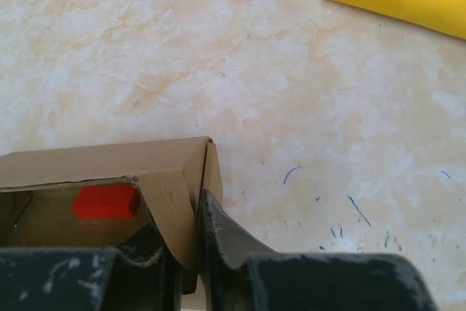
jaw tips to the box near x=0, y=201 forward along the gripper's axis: 0.03 m
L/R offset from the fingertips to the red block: left by 0.07 m
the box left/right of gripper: left
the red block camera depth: 0.21 m
